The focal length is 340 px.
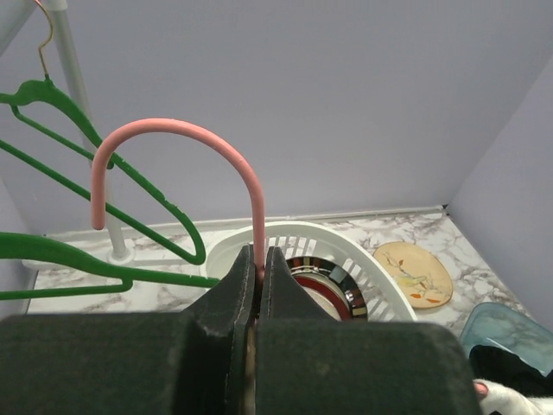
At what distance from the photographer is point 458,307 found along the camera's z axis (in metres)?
0.815

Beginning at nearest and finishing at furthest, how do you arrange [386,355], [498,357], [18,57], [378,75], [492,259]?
[386,355] → [18,57] → [498,357] → [378,75] → [492,259]

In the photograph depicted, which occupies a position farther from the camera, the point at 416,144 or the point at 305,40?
the point at 416,144

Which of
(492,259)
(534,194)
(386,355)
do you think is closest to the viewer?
(386,355)

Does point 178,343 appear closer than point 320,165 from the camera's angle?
Yes

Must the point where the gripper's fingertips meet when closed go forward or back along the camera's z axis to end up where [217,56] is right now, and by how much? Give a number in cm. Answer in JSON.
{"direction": "forward", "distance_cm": 45.6}

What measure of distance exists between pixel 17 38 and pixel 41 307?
1.558 feet

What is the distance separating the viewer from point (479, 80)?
30.95 inches

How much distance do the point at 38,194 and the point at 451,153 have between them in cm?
102.8

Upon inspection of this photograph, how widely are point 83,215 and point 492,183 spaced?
1.088 m

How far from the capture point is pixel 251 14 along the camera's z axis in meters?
0.570

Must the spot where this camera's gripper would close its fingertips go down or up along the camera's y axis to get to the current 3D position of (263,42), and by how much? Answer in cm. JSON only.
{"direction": "up", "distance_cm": 32.4}

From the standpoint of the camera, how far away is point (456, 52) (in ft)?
2.354

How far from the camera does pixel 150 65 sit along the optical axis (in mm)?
588

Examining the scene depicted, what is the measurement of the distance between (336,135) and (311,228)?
24.5 centimetres

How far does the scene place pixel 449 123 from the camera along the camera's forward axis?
0.858 metres

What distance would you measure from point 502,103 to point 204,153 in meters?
0.757

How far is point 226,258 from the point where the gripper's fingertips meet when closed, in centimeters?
53.0

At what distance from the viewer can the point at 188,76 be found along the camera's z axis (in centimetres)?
61.8

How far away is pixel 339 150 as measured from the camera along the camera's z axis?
830mm

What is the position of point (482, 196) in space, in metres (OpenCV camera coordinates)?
(0.604, -0.044, 0.995)

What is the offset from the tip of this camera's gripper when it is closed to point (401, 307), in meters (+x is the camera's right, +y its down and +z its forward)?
(0.227, 0.153, 0.456)

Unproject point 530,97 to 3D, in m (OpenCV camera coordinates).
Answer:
(0.634, -0.287, 0.841)

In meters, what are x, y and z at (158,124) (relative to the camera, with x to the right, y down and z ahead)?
(-0.034, -0.025, 0.096)

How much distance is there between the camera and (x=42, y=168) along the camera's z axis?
26.52 inches

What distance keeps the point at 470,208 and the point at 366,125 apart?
19.52 inches

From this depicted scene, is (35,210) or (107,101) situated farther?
(35,210)
